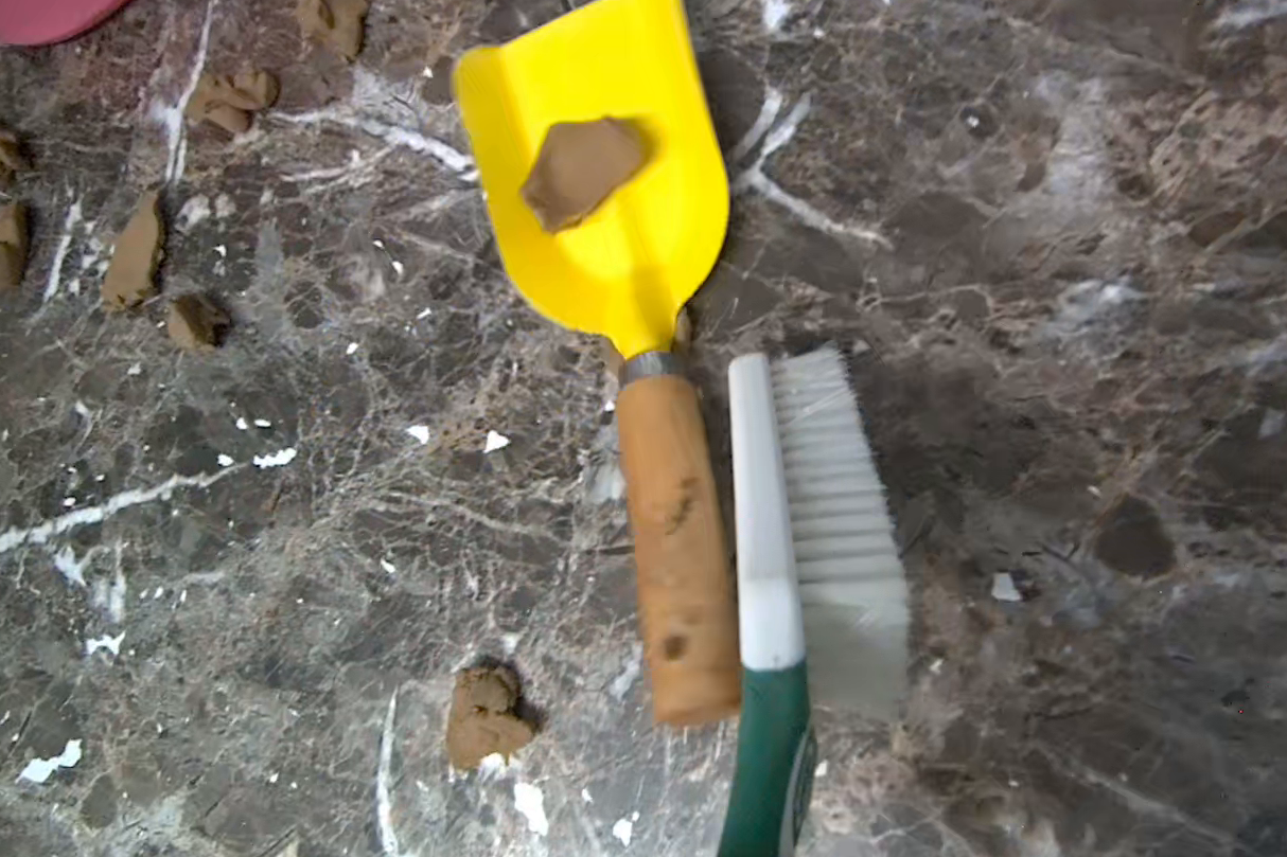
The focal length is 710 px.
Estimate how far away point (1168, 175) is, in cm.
17.3
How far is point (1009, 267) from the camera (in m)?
0.18
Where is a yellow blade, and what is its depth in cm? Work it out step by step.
Position in the image: (613, 273)
Opposite edges: (561, 17), (649, 350)
Apparent size = sqrt((649 - 561)**2 + (350 - 17)**2) = 344 px
Physical size ~ 9.6 cm
Depth = focal length * physical size / apparent size = 710 * 9.6 / 344 = 19.8 cm
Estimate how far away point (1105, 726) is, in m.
0.16
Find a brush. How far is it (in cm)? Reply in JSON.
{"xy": [817, 556], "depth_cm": 12.3}
